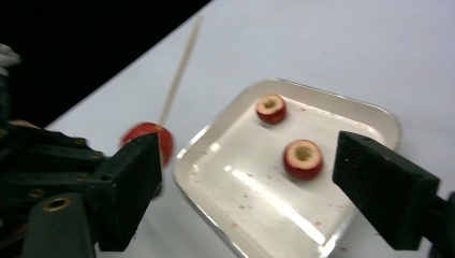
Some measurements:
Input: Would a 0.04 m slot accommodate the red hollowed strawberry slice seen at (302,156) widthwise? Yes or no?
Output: Yes
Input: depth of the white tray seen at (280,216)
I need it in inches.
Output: Close to 6.8 in.
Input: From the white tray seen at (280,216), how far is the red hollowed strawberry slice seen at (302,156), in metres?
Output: Roughly 0.048 m.
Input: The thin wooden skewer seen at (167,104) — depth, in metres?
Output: About 0.336 m.
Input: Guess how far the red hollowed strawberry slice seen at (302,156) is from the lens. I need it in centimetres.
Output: I'd estimate 18.0 cm.
